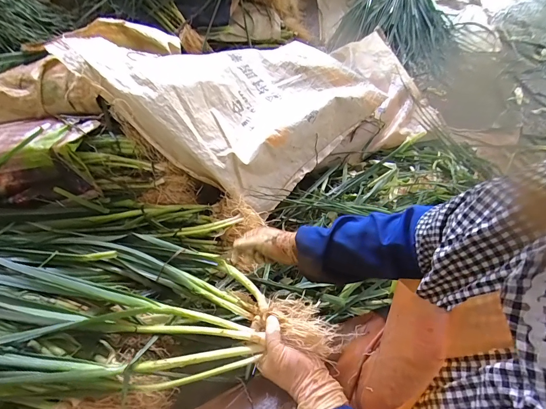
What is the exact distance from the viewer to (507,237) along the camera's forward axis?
0.754 ft

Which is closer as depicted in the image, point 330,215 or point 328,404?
point 328,404

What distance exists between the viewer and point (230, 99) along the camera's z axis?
801mm

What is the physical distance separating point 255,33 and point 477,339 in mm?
1313

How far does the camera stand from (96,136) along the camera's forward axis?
0.685 meters

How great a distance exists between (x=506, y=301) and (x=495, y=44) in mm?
1811

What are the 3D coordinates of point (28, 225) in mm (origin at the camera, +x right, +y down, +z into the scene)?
(-493, 43, 687)

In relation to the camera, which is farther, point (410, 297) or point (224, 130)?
point (224, 130)

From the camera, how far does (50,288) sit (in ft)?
1.834

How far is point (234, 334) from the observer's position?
0.471 metres

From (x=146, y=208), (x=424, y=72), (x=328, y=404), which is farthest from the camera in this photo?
(x=424, y=72)

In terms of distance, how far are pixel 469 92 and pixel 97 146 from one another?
139.2 cm

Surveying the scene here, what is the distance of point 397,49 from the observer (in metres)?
1.325

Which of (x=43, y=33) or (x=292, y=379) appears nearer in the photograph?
(x=292, y=379)

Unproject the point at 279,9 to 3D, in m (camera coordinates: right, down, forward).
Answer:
(0.030, -0.791, 1.276)

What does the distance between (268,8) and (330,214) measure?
0.927m

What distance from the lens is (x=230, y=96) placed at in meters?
0.804

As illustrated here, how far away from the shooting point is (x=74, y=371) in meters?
0.436

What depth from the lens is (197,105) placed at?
0.722 meters

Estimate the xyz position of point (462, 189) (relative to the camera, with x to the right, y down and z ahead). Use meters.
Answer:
(0.568, -0.045, 0.892)

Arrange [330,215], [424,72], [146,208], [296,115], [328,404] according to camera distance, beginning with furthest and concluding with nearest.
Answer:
[424,72] → [296,115] → [330,215] → [146,208] → [328,404]

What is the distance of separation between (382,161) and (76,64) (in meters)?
0.784

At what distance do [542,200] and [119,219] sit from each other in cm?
71.3
